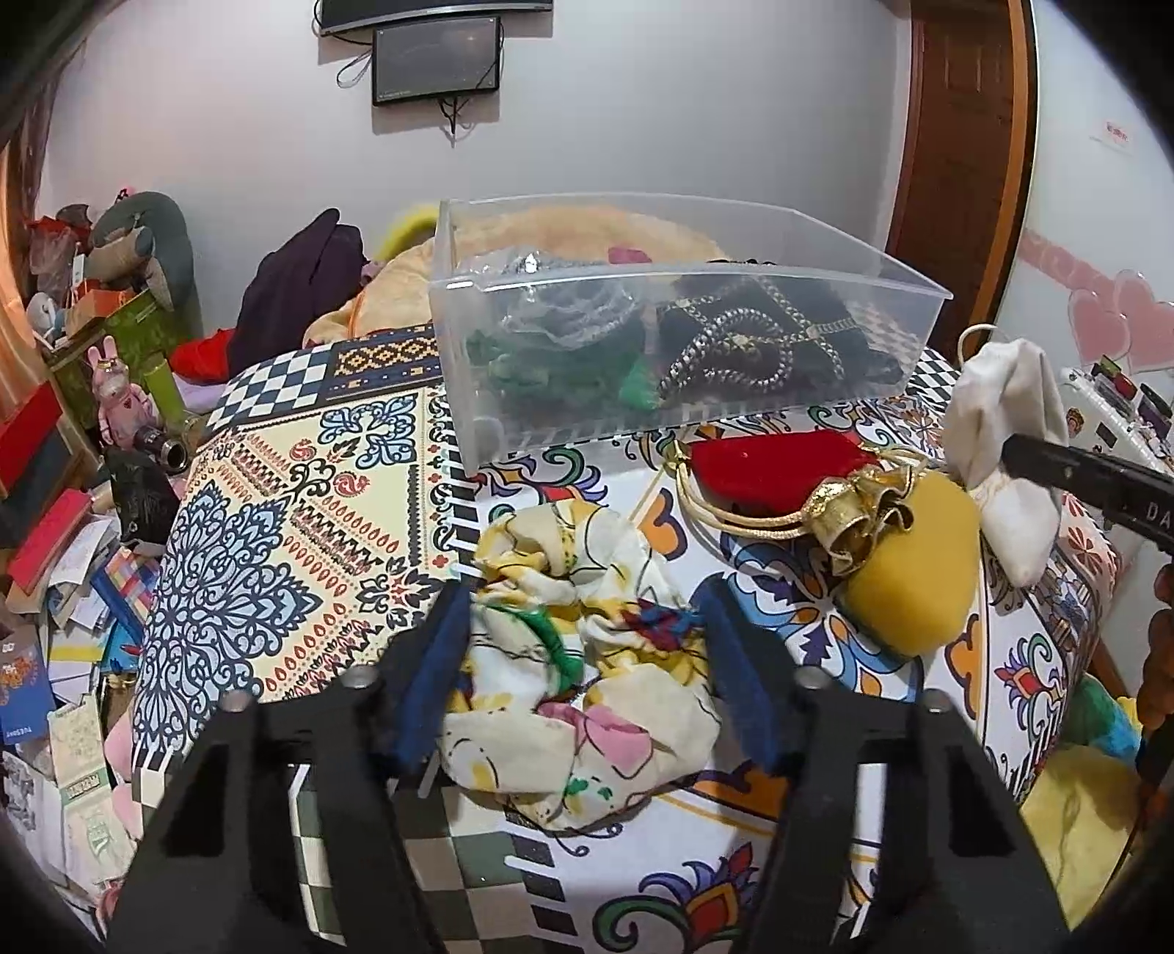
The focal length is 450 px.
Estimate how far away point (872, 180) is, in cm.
154.6
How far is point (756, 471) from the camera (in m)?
0.163
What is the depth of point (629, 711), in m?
0.090
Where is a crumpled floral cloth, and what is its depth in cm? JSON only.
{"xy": [580, 661], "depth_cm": 10.3}
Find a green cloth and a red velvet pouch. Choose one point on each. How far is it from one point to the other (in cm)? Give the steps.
Green cloth: at (566, 375), depth ≈ 15.5 cm
Red velvet pouch: at (771, 463), depth ≈ 16.7 cm
Gap across the image ≈ 8.5 cm
Depth gap = 16.7 − 15.5 = 1.2 cm
Straight-line distance = √(gap across the image² + depth gap²) = √(8.5² + 1.2²) = 8.6 cm
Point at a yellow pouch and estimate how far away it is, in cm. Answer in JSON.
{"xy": [918, 566], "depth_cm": 10.5}
